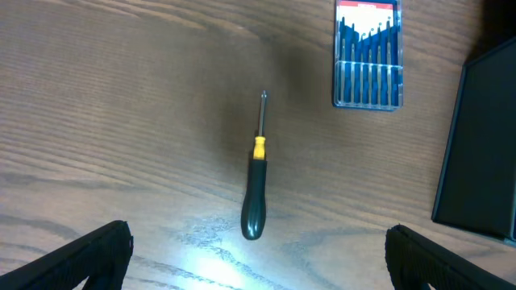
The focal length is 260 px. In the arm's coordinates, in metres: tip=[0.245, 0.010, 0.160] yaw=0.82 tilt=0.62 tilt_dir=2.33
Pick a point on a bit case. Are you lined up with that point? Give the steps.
Bit case: at (368, 41)
Where the gripper would land if lowered vertically: (251, 207)
Offset right in the image ≈ 0.126 m
Offset up in the image ≈ 0.178 m
Image right, in the arm's axes = (cos(yaw), sin(yaw)) = (cos(0.82), sin(0.82)) = (0.682, 0.731)
Image up, in the arm's axes = (-sin(yaw), cos(yaw)) = (-0.731, 0.682)
Move = offset right × image right + offset up × image up = 0.126 × (0.682, 0.731) + 0.178 × (-0.731, 0.682) = (-0.044, 0.214) m
Target = tip + move = (0.245, 0.010) + (-0.044, 0.214) = (0.201, 0.224) m
Distance to move = √((-0.044)² + 0.214²) = 0.218 m
Lined up (within 0.02 m)? 0.218 ≥ 0.02, so no
